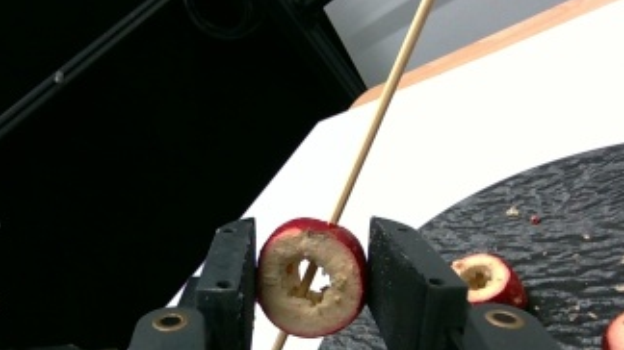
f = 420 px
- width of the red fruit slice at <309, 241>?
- 2.2 cm
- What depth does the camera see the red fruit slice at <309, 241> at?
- 8.6 cm
